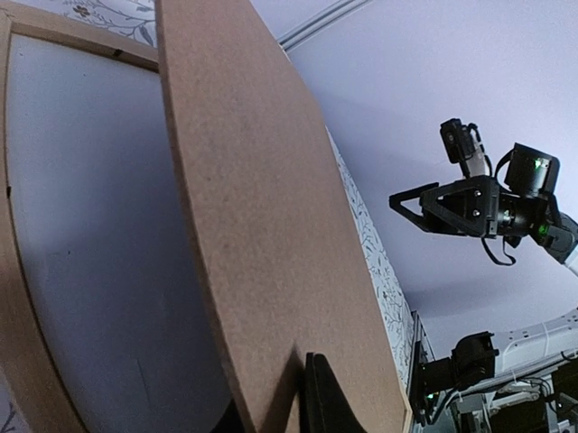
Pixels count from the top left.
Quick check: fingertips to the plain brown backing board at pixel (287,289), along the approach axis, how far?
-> 0.012m
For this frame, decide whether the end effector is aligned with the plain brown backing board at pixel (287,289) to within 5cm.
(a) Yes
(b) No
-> a
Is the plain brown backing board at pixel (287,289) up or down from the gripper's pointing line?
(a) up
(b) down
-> a
